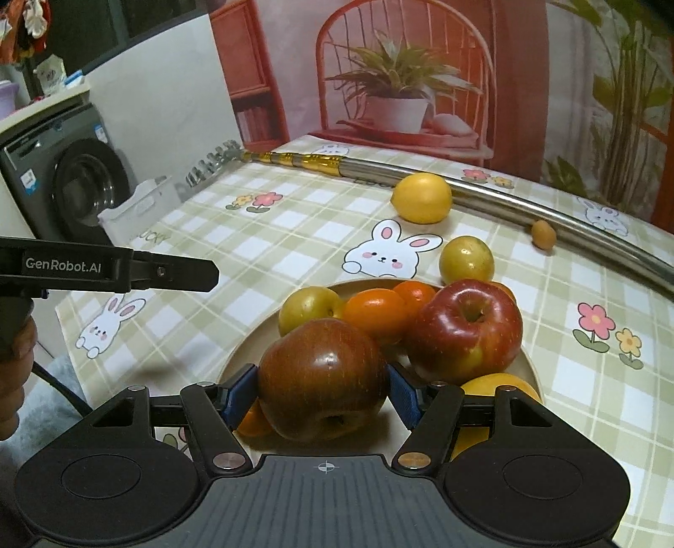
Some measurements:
Query: What distance separates the surface at [128, 405] from the surface at [365, 71]? Answer in millimetres.
Result: ~734 millimeters
Query: Along the viewing direction, how far away is the surface at [72, 212]? Answer in millimetres.
Result: ~1007 millimeters
Query: What's the 3D distance the surface at [217, 338] to the surface at [223, 64]? Answer in millimetres.
Result: ~874 millimeters
Query: Give an estimate of the distance between the surface at [116, 189] and the surface at [72, 212]. Answer in millimetres.
Result: ~245 millimeters
Query: Verify: the surface at [365, 71] has smaller depth from the camera than the surface at [128, 405]. Return a boolean.
Result: False
Query: So how far away from us is the surface at [223, 64] in this picture? Answer in millimetres.
Result: ~711 millimeters
